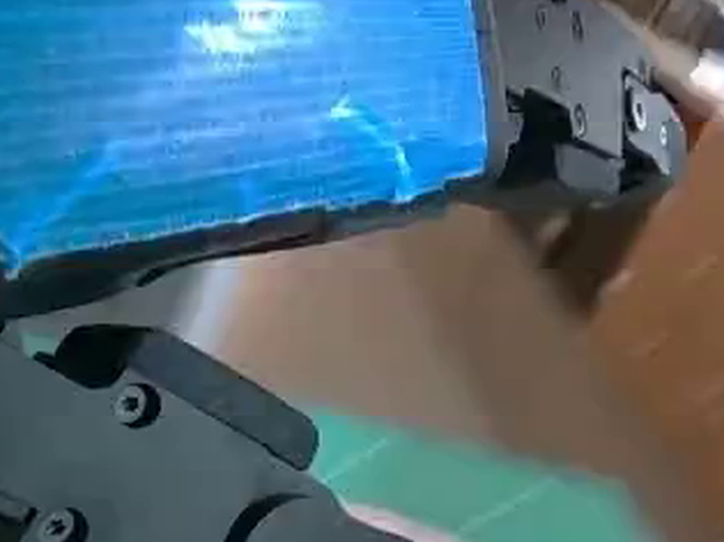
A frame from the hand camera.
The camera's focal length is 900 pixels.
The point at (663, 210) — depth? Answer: approx. 7.9 ft
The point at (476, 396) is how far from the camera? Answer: approx. 6.8 ft
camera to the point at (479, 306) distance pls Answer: approx. 8.3 ft
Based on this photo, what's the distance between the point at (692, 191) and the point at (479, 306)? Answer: approx. 2.2 ft
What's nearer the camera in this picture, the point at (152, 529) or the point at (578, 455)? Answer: the point at (152, 529)
